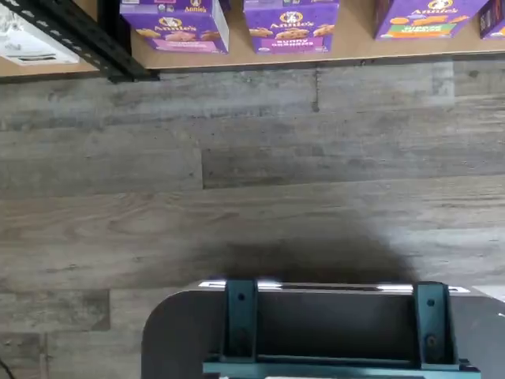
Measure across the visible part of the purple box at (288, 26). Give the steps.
Physical size ≈ 13.6 cm
Opposite edges: (248, 26), (334, 26)
Size in pixels = 334 - 248 = 86 px
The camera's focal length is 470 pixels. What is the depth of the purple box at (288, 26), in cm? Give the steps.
Depth = focal length × physical size / size in pixels = 470 × 13.6 / 86 = 74.3 cm
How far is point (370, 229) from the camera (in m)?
0.93
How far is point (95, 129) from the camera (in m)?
0.99
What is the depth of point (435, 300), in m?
0.58
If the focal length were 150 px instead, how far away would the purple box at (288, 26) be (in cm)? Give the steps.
Depth = focal length × physical size / size in pixels = 150 × 13.6 / 86 = 23.7 cm
